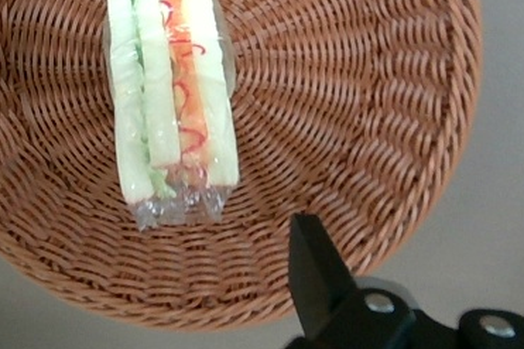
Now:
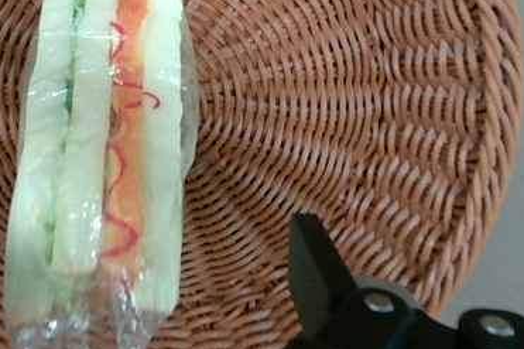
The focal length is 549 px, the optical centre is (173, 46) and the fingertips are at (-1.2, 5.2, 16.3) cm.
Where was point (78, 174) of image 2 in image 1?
[157, 101]
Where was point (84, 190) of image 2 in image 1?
[163, 111]
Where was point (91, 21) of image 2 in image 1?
[145, 2]
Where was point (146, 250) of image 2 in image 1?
[212, 146]
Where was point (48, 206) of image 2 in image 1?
[141, 126]
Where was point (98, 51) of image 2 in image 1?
[154, 21]
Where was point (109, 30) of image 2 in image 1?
[159, 5]
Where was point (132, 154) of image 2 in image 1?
[191, 85]
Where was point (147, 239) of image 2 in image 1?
[212, 138]
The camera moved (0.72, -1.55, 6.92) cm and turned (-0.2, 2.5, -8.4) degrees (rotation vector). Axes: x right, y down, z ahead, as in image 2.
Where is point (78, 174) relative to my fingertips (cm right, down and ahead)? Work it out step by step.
In image 1: (157, 101)
Lens distortion: small
Corrected for the turn = (157, 101) rotated by (0.2, -2.5, 8.4) degrees = (125, 95)
Shift in y = 95 - 174 = -79 px
Pixels from centre = 95 - 46 = 49 px
Depth = (focal length · move down - pixels from centre · move ahead) / shift = (549 · (-1.55) - 49 · 6.92) / (-79) = (-850.95 - 339.08) / (-79) = -1190.03 / (-79) = 15.1 cm
Right of the camera = (x - centre x) · depth / focal length = (78 - 173) · 15.1 / 549 = -2.6 cm
Down from the camera = (y - centre y) · depth / focal length = (174 - 46) · 15.1 / 549 = 3.5 cm
From the fingertips = (right, down, depth) - fingertips = (-2.6, 3.5, 15.1) - (-1.2, 5.2, 16.3) = (-1.4, -1.7, -1.2) cm
If I closed now, would that point be between the fingertips? no
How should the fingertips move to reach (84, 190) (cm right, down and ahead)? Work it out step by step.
In image 1: (163, 111)
Lens distortion: small
Corrected for the turn = (163, 111) rotated by (0.2, -2.5, 8.4) degrees = (130, 105)
Shift in y = 105 - 190 = -85 px
Pixels from centre = 105 - 46 = 59 px
Depth = (focal length · move down - pixels from centre · move ahead) / shift = (549 · (-1.55) - 59 · 6.92) / (-85) = (-850.95 - 408.28) / (-85) = -1259.23 / (-85) = 14.8 cm
Right of the camera = (x - centre x) · depth / focal length = (84 - 173) · 14.8 / 549 = -2.4 cm
Down from the camera = (y - centre y) · depth / focal length = (190 - 46) · 14.8 / 549 = 3.9 cm
From the fingertips = (right, down, depth) - fingertips = (-2.4, 3.9, 14.8) - (-1.2, 5.2, 16.3) = (-1.2, -1.3, -1.5) cm
If I closed now, would that point be between the fingertips? maybe
